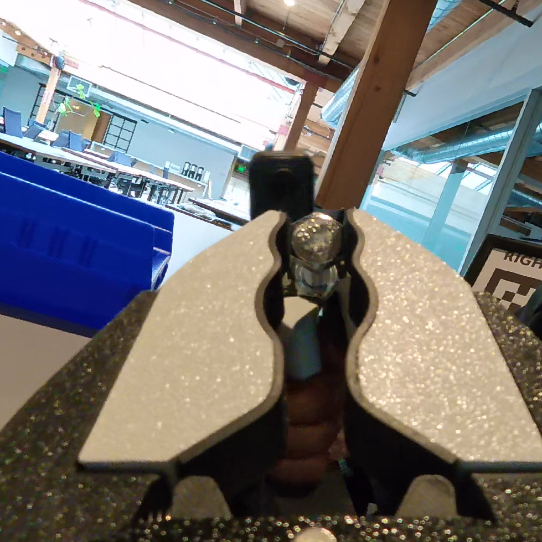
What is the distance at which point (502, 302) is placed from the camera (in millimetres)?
770

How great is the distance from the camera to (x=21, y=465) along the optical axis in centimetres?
6.8

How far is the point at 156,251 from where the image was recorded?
0.579 meters

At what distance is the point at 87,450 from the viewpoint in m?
0.069

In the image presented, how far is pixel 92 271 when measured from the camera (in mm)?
395

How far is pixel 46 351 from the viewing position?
0.342 meters

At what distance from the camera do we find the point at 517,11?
3422 millimetres

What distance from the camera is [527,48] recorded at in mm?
3114
